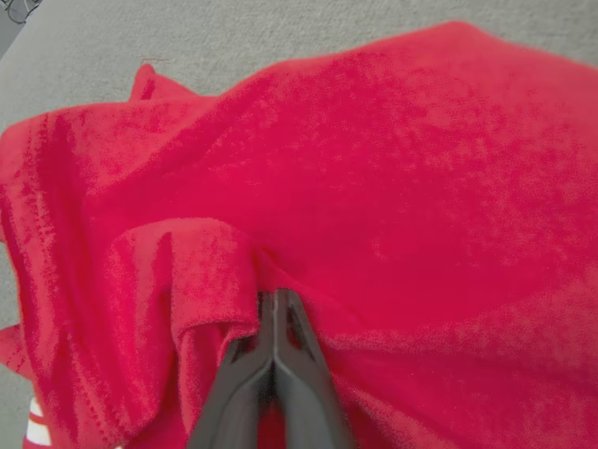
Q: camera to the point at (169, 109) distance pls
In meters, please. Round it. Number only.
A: 0.13
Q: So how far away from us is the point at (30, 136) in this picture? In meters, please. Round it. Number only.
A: 0.13
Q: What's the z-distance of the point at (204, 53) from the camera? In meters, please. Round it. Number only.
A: 0.21
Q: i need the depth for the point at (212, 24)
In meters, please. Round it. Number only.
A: 0.22
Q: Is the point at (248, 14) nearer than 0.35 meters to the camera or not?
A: yes
